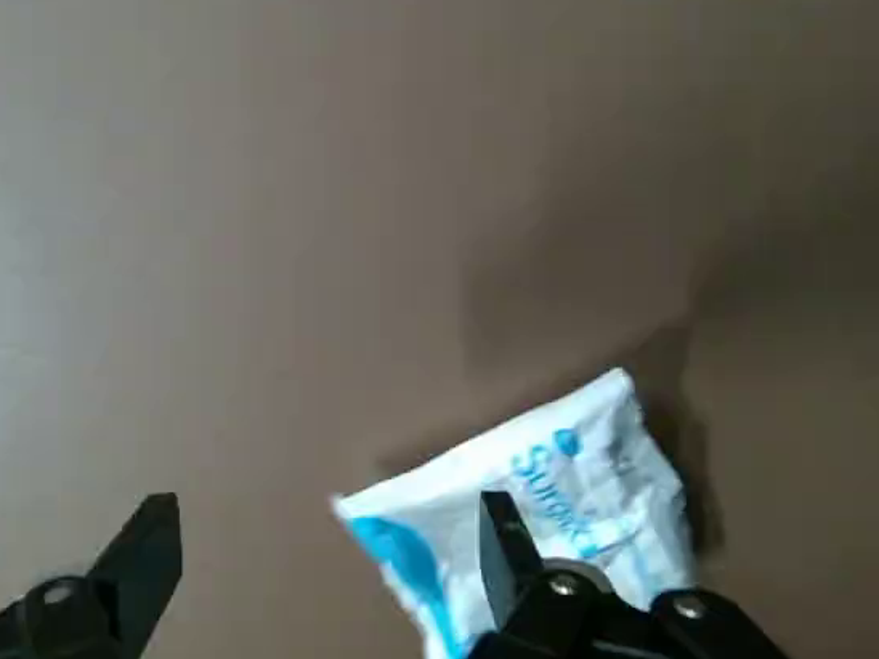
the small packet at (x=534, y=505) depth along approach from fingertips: 2 inches
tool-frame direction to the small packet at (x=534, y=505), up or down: down
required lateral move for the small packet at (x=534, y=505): right
